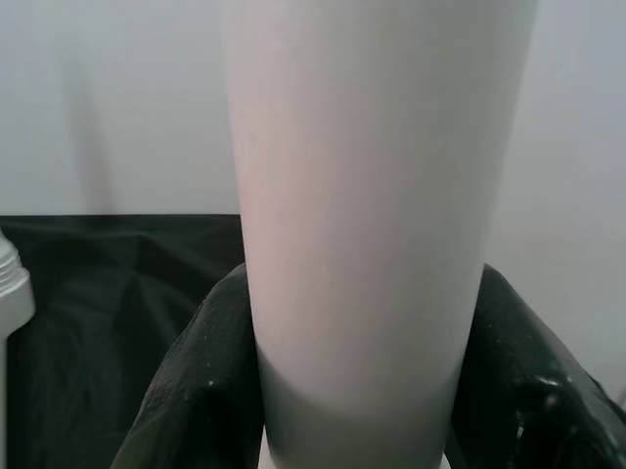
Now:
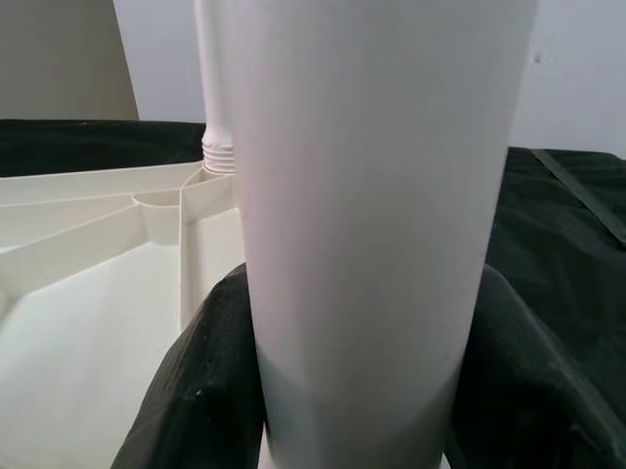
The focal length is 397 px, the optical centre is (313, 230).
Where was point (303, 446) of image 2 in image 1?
moved
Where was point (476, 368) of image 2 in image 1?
on the gripper
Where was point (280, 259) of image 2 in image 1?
moved
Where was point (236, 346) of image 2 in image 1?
on the gripper
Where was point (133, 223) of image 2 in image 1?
out of view
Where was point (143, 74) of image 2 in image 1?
out of view
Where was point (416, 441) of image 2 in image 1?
on the gripper
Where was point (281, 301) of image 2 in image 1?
moved
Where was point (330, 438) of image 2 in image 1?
moved
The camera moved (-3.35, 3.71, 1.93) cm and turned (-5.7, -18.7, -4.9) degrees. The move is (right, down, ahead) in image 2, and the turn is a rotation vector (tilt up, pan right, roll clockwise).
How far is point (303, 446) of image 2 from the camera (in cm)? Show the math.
In image 1: it moved, so can't triangulate
Depth by eye ≈ 6.4 cm
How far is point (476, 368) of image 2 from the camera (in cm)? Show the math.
In image 1: it moves with the camera, so can't triangulate
Depth by eye ≈ 6.0 cm
